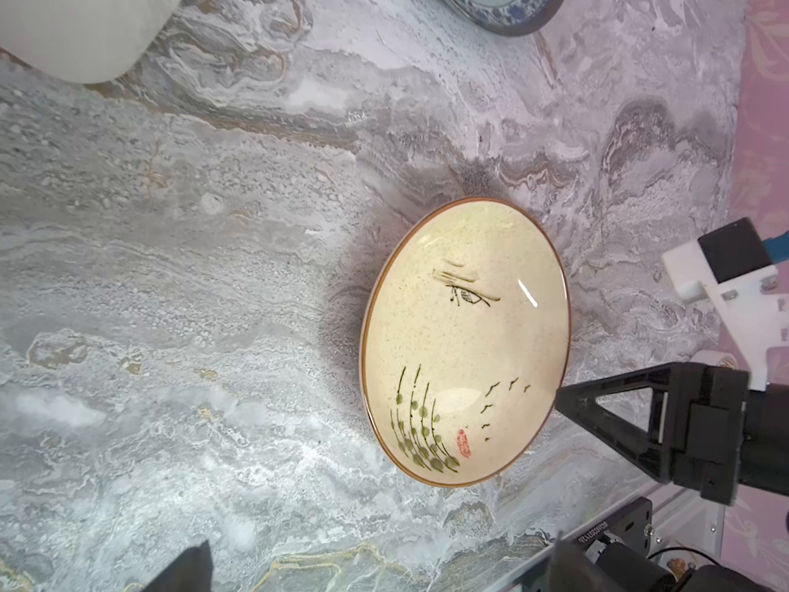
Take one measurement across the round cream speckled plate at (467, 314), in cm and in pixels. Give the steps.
True size ≈ 17.8 cm
Edge pixels: (465, 198), (465, 484)
Size in the image = 484 − 198 = 286 px
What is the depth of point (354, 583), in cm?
27.4
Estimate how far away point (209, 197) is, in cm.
19.8
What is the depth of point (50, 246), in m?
0.170
